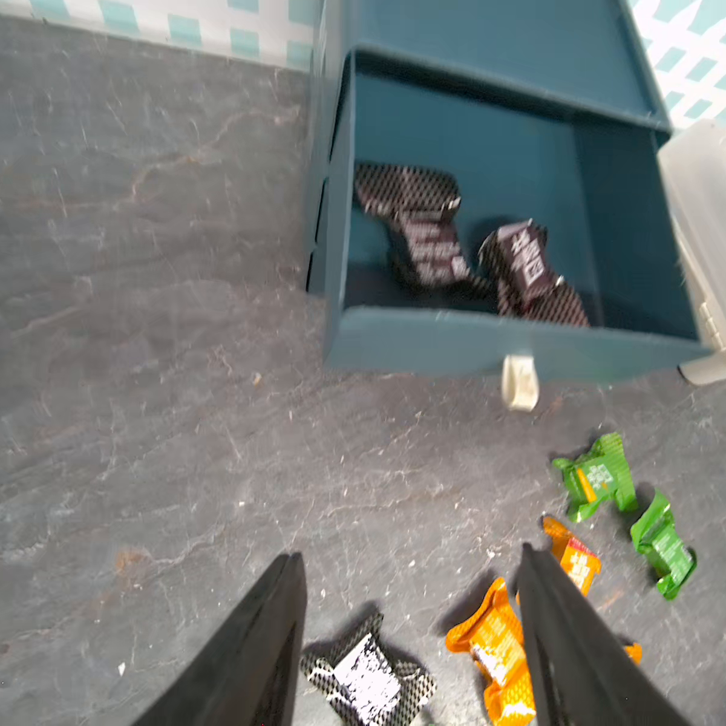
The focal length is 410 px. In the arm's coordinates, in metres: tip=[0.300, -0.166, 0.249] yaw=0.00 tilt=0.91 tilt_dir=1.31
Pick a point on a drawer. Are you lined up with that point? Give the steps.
Drawer: at (542, 160)
Spot straight below the gripper: (305, 551)
Offset right in the picture ≈ 0.128 m
Offset up in the picture ≈ 0.239 m
Picture right, in the arm's axes = (cos(yaw), sin(yaw)) = (cos(0.00), sin(0.00)) = (1.000, 0.000)
Picture up, in the arm's axes = (-sin(yaw), cos(yaw)) = (0.000, 1.000)
Move = offset right × picture right + offset up × picture up = 0.128 × (1.000, 0.000) + 0.239 × (0.000, 1.000) = (0.128, 0.239) m
Goal = tip + move = (0.300, -0.166) + (0.128, 0.239) = (0.428, 0.073) m
Distance to move = √(0.128² + 0.239²) = 0.271 m
Lined up (within 0.02 m)? 0.271 ≥ 0.02, so no
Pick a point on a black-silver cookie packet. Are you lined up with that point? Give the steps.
Black-silver cookie packet: at (377, 689)
Spot straight below the gripper: (305, 551)
Offset right in the picture ≈ 0.055 m
Offset up in the picture ≈ -0.082 m
Picture right, in the arm's axes = (cos(yaw), sin(yaw)) = (cos(0.00), sin(0.00)) = (1.000, 0.000)
Picture up, in the arm's axes = (-sin(yaw), cos(yaw)) = (0.000, 1.000)
Move = offset right × picture right + offset up × picture up = 0.055 × (1.000, 0.000) + (-0.082) × (0.000, 1.000) = (0.055, -0.082) m
Goal = tip + move = (0.300, -0.166) + (0.055, -0.082) = (0.355, -0.248) m
Distance to move = √(0.055² + (-0.082)²) = 0.099 m
Lined up (within 0.02 m)? 0.099 ≥ 0.02, so no
